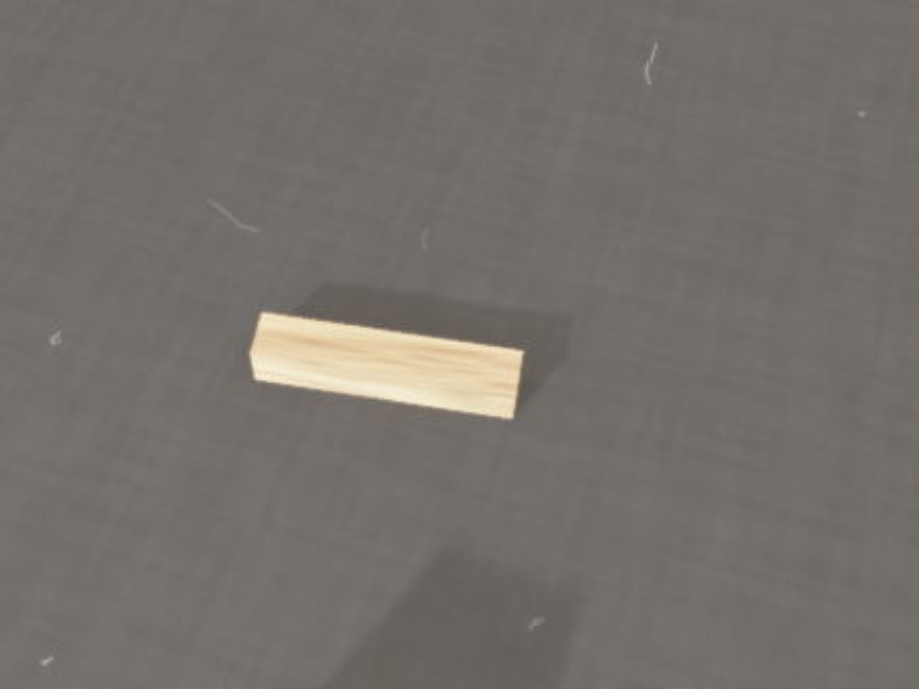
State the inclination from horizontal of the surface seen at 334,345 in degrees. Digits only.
0
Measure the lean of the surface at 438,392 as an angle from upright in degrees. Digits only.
1
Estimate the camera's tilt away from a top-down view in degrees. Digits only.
34
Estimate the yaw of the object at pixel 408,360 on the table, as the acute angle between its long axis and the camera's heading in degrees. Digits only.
85
